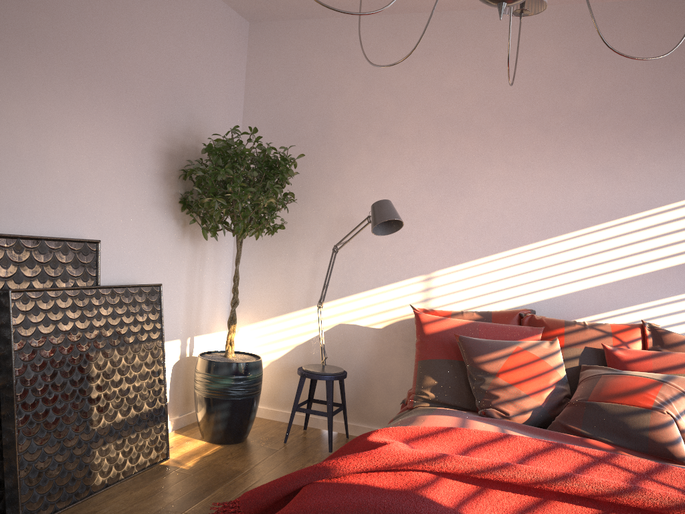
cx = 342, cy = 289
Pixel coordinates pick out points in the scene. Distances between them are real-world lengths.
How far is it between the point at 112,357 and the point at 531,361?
7.14ft

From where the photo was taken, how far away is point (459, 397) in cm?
315

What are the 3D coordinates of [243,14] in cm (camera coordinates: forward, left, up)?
(423, 70, 196)

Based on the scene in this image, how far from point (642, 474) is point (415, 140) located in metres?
2.59

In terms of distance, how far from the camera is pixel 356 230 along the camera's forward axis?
4.15 metres

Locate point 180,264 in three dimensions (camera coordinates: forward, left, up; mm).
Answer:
(3870, 1060, 163)

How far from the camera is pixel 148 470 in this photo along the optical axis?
3.27 meters

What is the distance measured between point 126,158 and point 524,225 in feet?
7.97

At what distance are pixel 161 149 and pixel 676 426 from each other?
3.09 meters

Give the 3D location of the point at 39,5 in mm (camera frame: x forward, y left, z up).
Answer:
(2670, 1367, 1282)

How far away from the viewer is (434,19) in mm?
3920

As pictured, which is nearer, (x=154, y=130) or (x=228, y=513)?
(x=228, y=513)

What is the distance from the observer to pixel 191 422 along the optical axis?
164 inches

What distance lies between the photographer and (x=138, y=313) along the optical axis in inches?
128

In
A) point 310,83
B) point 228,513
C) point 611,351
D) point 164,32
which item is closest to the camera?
point 228,513

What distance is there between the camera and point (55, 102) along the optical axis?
111 inches

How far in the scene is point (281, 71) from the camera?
4.30 m

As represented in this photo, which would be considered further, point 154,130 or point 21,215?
point 154,130

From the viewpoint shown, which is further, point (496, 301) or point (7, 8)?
point (496, 301)

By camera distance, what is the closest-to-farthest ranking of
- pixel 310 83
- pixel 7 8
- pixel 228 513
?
pixel 228 513, pixel 7 8, pixel 310 83

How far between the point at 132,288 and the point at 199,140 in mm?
1237

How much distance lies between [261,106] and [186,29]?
0.82m

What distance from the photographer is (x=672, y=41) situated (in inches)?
136
